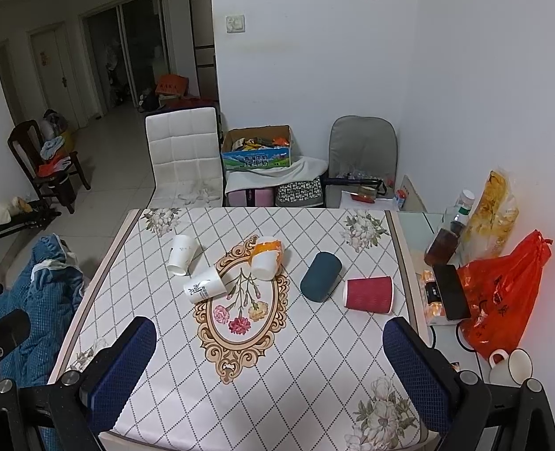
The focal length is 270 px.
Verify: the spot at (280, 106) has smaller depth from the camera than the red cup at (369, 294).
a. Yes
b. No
b. No

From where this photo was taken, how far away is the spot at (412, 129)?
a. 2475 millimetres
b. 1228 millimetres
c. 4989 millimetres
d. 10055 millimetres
b. 1228 millimetres

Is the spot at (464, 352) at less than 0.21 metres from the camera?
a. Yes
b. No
b. No

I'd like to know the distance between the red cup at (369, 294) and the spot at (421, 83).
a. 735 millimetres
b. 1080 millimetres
b. 1080 millimetres

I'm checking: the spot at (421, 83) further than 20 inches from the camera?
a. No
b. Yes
b. Yes

